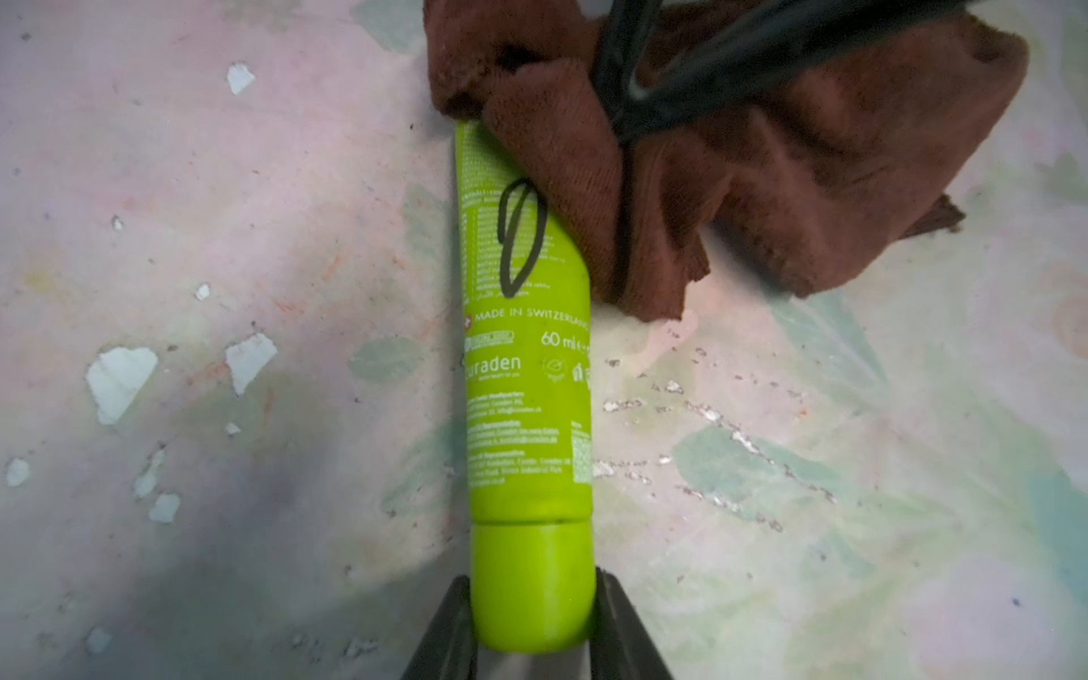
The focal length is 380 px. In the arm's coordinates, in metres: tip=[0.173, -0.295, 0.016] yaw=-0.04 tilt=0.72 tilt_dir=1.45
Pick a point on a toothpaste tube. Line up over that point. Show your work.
Toothpaste tube: at (527, 412)
Going straight down, the gripper lands at: (534, 575)
Gap right in the picture: about -0.002 m
Gap up in the picture: about 0.036 m
Picture right, in the arm's axes = (cos(yaw), sin(yaw)) = (cos(-0.04), sin(-0.04)) = (0.999, -0.040)
Picture up, in the arm's axes = (-sin(yaw), cos(yaw)) = (0.040, 0.999)
Move = gap right * picture right + gap up * picture up = -0.002 * (0.999, -0.040) + 0.036 * (0.040, 0.999) = (-0.001, 0.036) m
New position = tip + move = (0.173, -0.295) + (-0.001, 0.036) = (0.172, -0.259) m
Distance to move = sqrt((-0.001)^2 + 0.036^2) = 0.036 m
Lined up to begin with (within 0.02 m)? 0.036 >= 0.02, so no
